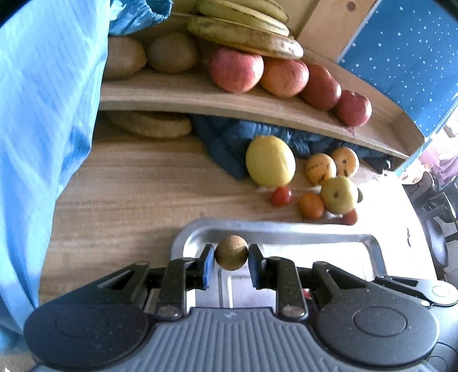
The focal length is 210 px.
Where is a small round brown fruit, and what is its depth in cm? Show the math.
Position in the image: (231, 256)
Opposite edges: (231, 235), (231, 271)
Apparent size = 271 − 235 = 36 px
Physical size ≈ 2.5 cm
Distance from the camera = focal length × physical size / apparent size = 210 × 2.5 / 36 = 14.6 cm
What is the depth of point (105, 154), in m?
0.205
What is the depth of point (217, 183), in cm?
23.6
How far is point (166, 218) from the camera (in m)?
0.195
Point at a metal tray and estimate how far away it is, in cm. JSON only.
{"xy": [275, 227], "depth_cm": 21.3}
